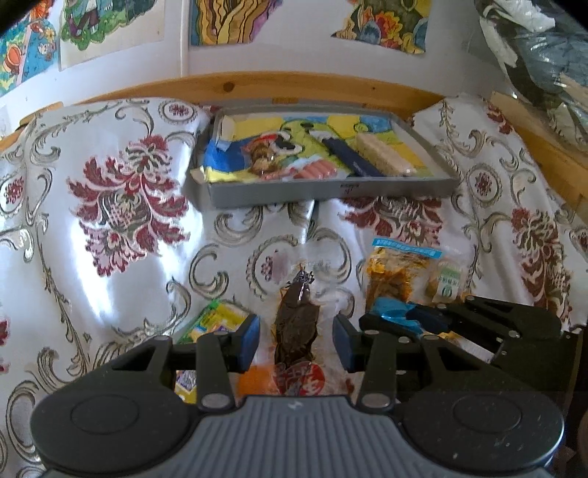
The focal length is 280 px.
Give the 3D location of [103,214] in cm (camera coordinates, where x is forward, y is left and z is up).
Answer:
(24.4, 21.3, 4.5)

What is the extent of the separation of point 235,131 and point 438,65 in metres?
0.53

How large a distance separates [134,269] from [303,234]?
0.600ft

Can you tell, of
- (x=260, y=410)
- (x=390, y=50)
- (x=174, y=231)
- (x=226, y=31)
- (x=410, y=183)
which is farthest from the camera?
(x=390, y=50)

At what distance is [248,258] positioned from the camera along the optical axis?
0.29m

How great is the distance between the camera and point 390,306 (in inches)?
7.41

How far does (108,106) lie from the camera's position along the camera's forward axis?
285mm

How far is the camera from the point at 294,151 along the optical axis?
407 millimetres

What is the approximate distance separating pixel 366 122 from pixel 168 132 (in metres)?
0.38

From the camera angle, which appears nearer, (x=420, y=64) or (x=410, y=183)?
(x=410, y=183)

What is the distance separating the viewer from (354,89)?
45.9cm

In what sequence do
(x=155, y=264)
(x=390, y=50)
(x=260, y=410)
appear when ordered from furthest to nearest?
(x=390, y=50), (x=155, y=264), (x=260, y=410)

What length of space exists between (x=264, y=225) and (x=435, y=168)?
0.29 m

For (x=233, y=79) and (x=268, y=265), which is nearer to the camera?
(x=268, y=265)

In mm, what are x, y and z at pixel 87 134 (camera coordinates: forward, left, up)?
(256, 279, 161)

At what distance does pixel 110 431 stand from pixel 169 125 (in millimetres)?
390

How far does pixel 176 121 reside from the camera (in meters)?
0.34

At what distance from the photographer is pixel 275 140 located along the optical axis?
0.39 meters

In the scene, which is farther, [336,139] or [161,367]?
[336,139]

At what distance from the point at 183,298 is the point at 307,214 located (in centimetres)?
16.8

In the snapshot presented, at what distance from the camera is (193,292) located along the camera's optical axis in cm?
25.9

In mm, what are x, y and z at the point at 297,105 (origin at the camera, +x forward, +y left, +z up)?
(465, -1, 287)

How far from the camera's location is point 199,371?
0.07 m
